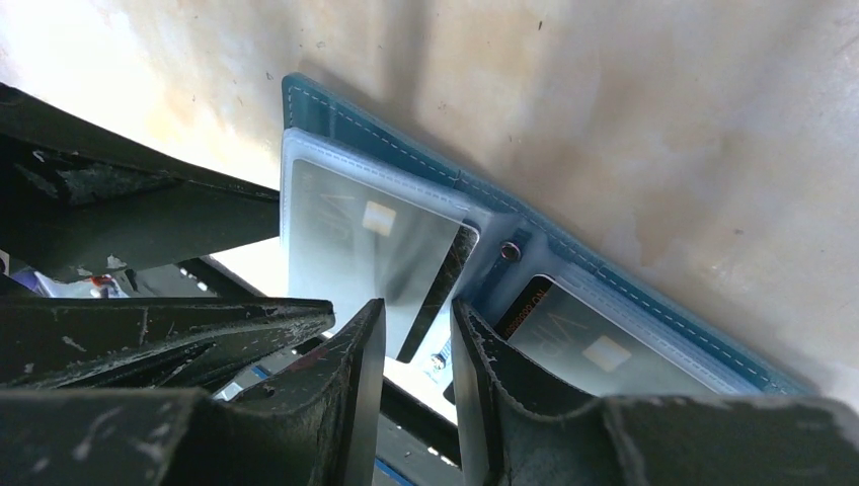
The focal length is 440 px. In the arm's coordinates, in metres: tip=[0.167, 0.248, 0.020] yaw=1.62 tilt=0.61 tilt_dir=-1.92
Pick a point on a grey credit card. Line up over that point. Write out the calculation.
Grey credit card: at (374, 245)
Spot straight below the gripper: (418, 306)
Gap right in the picture ≈ -0.010 m
Gap up in the picture ≈ 0.027 m
Picture right, in the arm's axes = (cos(yaw), sin(yaw)) = (cos(1.62), sin(1.62)) = (-0.049, 0.999)
Picture up, in the arm's axes = (-sin(yaw), cos(yaw)) = (-0.999, -0.049)
Move = gap right * picture right + gap up * picture up = -0.010 * (-0.049, 0.999) + 0.027 * (-0.999, -0.049) = (-0.026, -0.011) m
Goal = tip + move = (0.167, 0.248) + (-0.026, -0.011) = (0.141, 0.237) m
Length of the move = sqrt((-0.026)^2 + (-0.011)^2) = 0.028 m
Lined up already (within 0.02 m)? 0.028 >= 0.02, so no
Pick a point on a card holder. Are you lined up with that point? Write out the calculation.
Card holder: at (523, 248)
Spot straight below the gripper: (418, 306)
Gap right in the picture ≈ 0.032 m
Gap up in the picture ≈ 0.034 m
Picture right, in the arm's axes = (cos(yaw), sin(yaw)) = (cos(1.62), sin(1.62)) = (-0.049, 0.999)
Picture up, in the arm's axes = (-sin(yaw), cos(yaw)) = (-0.999, -0.049)
Move = gap right * picture right + gap up * picture up = 0.032 * (-0.049, 0.999) + 0.034 * (-0.999, -0.049) = (-0.036, 0.030) m
Goal = tip + move = (0.167, 0.248) + (-0.036, 0.030) = (0.131, 0.278) m
Length of the move = sqrt((-0.036)^2 + 0.030^2) = 0.047 m
Lined up (within 0.02 m)? 0.047 >= 0.02, so no
